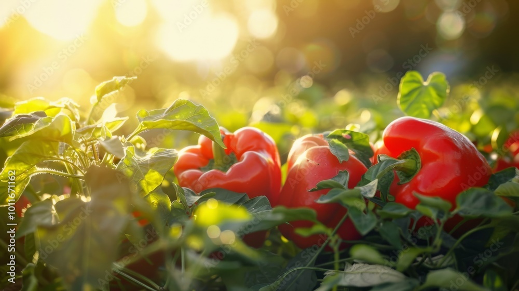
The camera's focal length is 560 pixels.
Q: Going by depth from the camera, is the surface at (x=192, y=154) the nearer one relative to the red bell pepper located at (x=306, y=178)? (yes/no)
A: No
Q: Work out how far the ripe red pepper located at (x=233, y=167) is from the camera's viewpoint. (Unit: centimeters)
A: 48.6 centimeters
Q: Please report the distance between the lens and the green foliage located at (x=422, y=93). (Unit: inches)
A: 21.7 inches
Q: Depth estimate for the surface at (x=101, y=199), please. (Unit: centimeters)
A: 32.1 centimeters
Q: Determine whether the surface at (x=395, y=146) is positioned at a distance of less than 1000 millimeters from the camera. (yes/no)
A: Yes
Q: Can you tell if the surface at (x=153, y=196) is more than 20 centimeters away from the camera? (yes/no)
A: Yes
